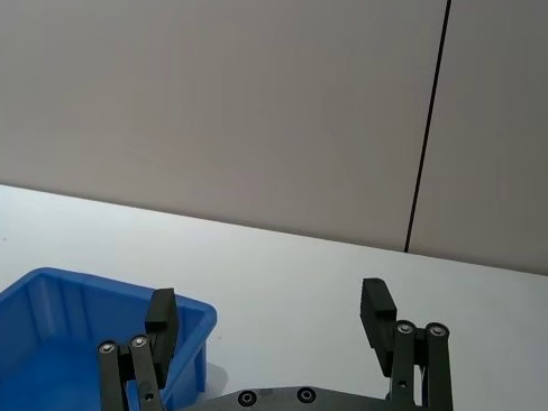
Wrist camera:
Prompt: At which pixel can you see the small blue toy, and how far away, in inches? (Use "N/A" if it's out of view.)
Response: N/A

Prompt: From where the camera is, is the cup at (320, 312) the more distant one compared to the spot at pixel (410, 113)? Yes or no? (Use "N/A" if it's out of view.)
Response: N/A

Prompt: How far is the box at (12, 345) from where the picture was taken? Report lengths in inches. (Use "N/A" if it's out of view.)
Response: 14.4

